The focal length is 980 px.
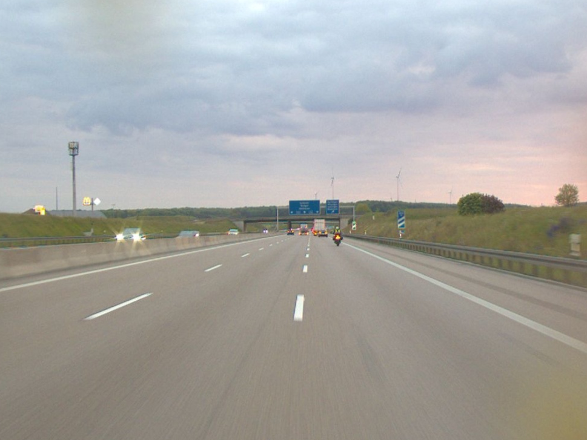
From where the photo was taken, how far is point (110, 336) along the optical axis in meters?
13.5

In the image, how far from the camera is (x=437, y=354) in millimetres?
11554

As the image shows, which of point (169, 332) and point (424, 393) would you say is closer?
point (424, 393)

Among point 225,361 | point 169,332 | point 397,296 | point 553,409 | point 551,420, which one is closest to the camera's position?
point 551,420

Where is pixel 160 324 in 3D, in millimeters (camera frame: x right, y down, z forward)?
(-2050, 1537, 15178)

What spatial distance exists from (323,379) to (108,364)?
2.52 meters

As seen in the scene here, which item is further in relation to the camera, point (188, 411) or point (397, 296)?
point (397, 296)

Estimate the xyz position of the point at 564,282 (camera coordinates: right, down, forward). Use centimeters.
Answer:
(745, 165, 2662)

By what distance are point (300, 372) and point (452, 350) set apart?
2.70 m

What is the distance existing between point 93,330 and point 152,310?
3.38 meters

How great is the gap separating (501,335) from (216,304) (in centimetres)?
654

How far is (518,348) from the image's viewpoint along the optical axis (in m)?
12.2

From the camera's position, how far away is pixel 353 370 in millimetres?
10270

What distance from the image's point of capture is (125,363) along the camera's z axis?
10.8 meters

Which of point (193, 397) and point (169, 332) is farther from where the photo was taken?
point (169, 332)

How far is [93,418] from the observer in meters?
7.73

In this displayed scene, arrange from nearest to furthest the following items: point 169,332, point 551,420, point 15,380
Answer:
1. point 551,420
2. point 15,380
3. point 169,332

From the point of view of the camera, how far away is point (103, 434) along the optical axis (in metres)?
7.07

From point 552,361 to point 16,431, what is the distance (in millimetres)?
6218

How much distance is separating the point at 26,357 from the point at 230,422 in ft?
14.7

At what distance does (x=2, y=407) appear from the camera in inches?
322

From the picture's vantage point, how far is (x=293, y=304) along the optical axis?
18742 mm

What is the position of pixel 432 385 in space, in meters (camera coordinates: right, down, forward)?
(1.33, 1.50, 9.31)
